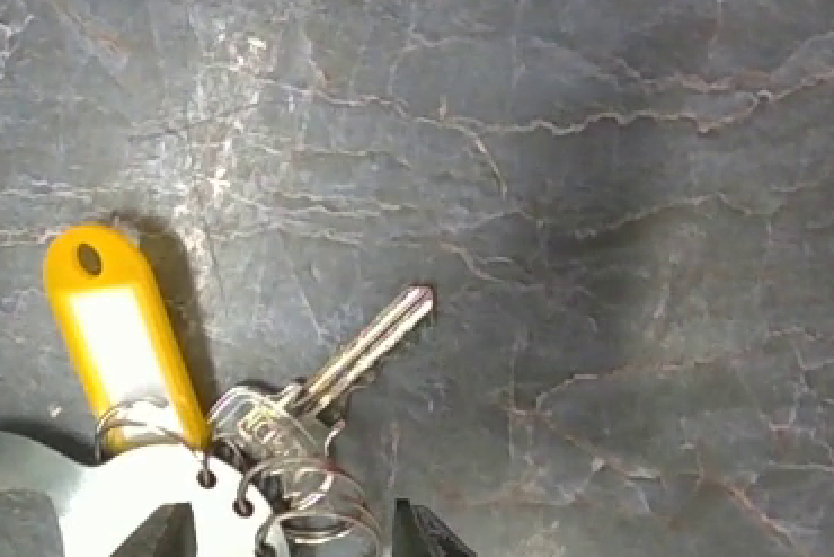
Q1. At what distance from the camera does the yellow tag appear? A rough figure will do.
A1. 166 mm

Q2. What would a ruler say the yellow tag is, lengthwise? A rough figure will do.
A2. 37 mm

